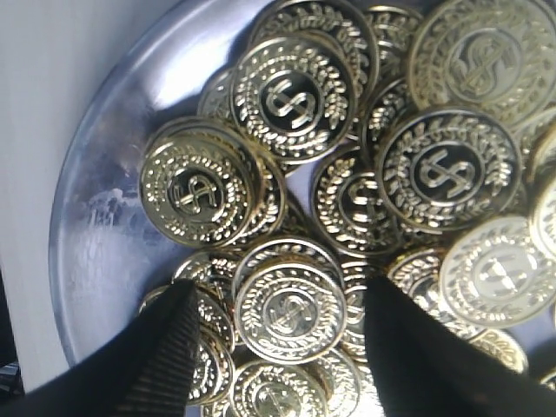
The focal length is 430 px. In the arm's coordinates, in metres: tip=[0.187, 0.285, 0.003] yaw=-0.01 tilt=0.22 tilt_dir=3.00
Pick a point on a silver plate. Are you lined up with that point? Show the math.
Silver plate: pixel (110, 256)
Where the gripper would land: (287, 294)
Error right in the image: about -0.058 m
Error up in the image: about 0.004 m
Image right, in the arm's axes = (cos(yaw), sin(yaw)) = (cos(-0.01), sin(-0.01)) = (1.000, -0.010)
Image up, in the arm's axes = (-sin(yaw), cos(yaw)) = (0.010, 1.000)
Move = error right * image right + error up * image up = -0.058 * (1.000, -0.010) + 0.004 * (0.010, 1.000) = (-0.058, 0.005) m
New position = tip + move = (0.187, 0.285) + (-0.058, 0.005) = (0.129, 0.290) m
Length of the move = sqrt((-0.058)^2 + 0.005^2) = 0.058 m
Lined up (within 0.02 m)? 0.058 >= 0.02, so no
